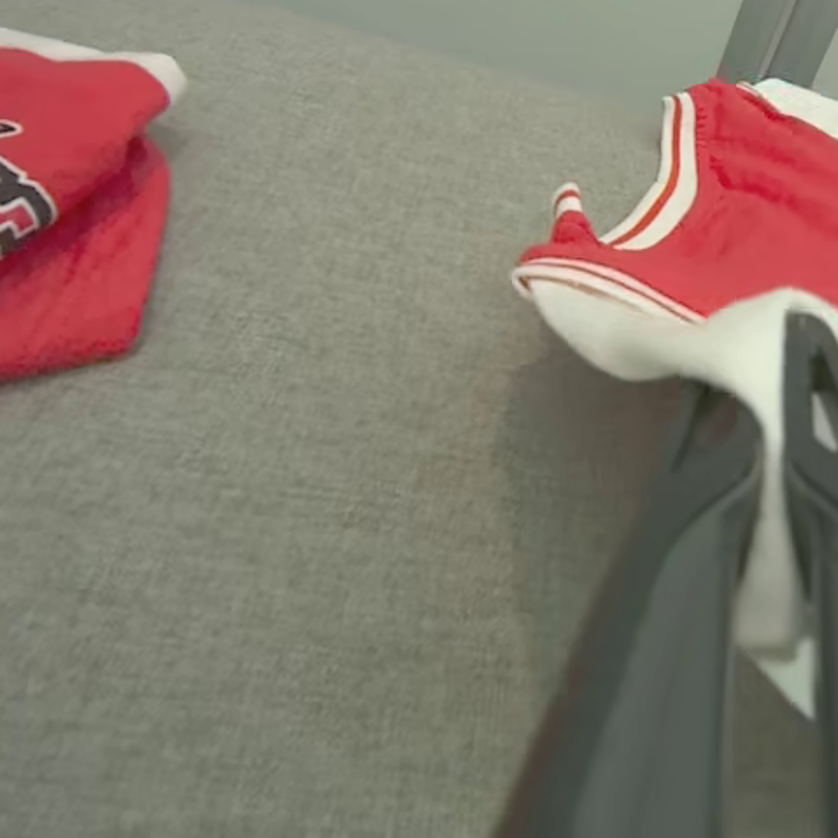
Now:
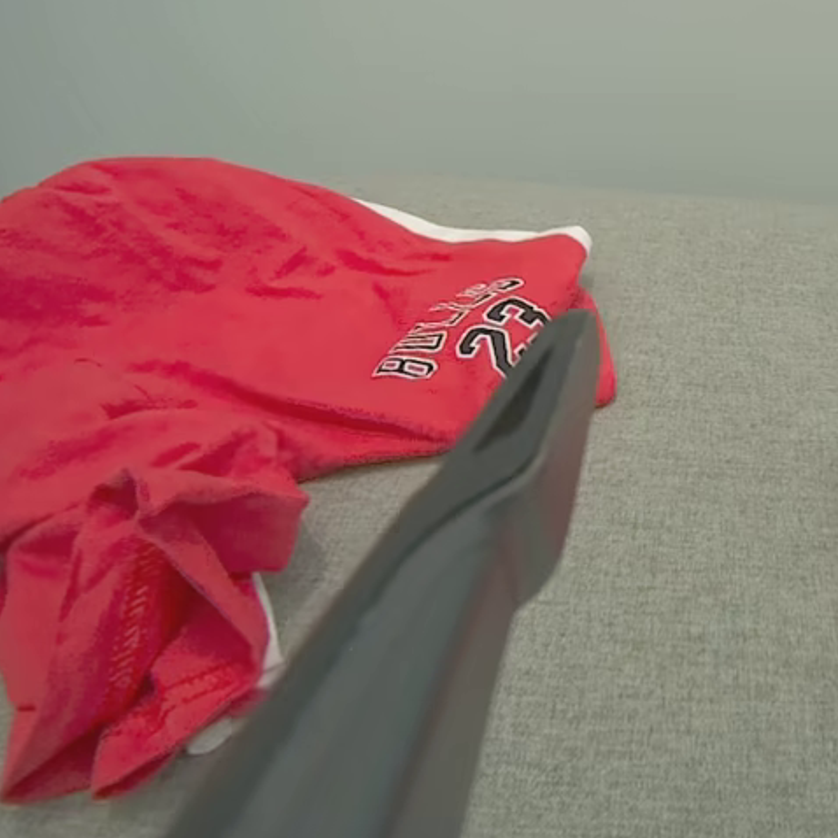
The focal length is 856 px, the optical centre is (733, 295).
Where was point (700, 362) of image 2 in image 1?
[313, 302]
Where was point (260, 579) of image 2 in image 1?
out of view
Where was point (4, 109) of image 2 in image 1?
out of view
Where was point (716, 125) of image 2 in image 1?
out of view
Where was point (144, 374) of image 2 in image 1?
out of view
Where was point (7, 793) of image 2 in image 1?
out of view
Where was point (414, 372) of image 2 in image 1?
out of view
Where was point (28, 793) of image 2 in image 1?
out of view
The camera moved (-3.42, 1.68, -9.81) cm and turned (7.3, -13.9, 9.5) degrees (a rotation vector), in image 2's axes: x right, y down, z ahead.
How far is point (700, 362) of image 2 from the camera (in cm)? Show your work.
Same point in image 1: (313, 302)
Lens distortion: small
Without the rotation = (313, 302) rotated by (-7.3, 13.9, -9.5) degrees = (558, 455)
Disparity in x = 558 − 700 = -142 px
Pixels from centre = 558 − 733 = -175 px
Depth = (focal length × move right − pixels from centre × move ahead) ÷ disparity = (856 × (-3.42) − (-175) × (-9.81)) ÷ (-142) = (-2927.52 − 1716.75) ÷ (-142) = -4644.27 ÷ (-142) = 32.7 cm
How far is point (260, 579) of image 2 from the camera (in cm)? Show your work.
Same point in image 1: out of view, so can't triangulate
Depth ≈ 22.2 cm
